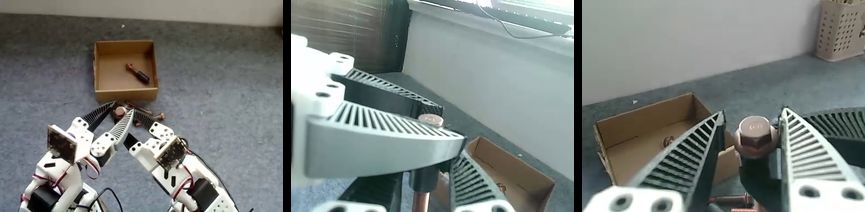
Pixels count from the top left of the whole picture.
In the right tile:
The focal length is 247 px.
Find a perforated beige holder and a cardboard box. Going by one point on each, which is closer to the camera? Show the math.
Perforated beige holder: at (846, 24), depth ≈ 62.4 cm
Cardboard box: at (646, 130), depth ≈ 40.3 cm
Comparison: 40.3 < 62.4
Closer: cardboard box
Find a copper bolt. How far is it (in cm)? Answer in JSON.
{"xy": [755, 135], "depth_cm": 11.2}
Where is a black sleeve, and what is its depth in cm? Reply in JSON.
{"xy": [759, 171], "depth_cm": 11.6}
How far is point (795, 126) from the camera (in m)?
0.10
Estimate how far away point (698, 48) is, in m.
0.54
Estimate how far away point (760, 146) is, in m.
0.11
